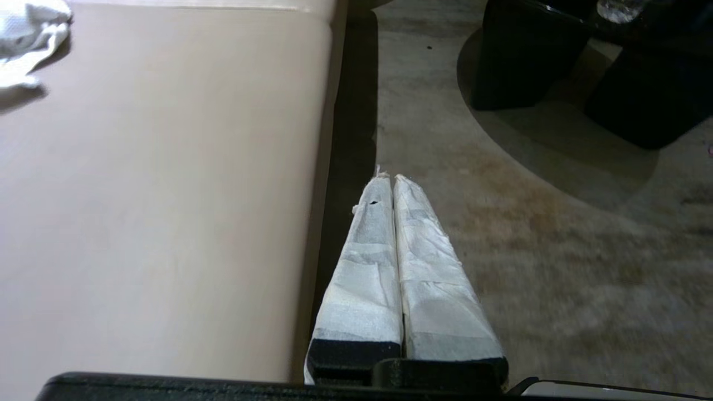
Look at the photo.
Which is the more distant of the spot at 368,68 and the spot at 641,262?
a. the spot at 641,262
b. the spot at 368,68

b.

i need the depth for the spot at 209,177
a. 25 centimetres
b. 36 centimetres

b.

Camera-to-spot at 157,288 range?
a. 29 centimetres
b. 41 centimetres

a.

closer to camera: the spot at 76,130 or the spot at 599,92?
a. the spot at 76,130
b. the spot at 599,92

a.

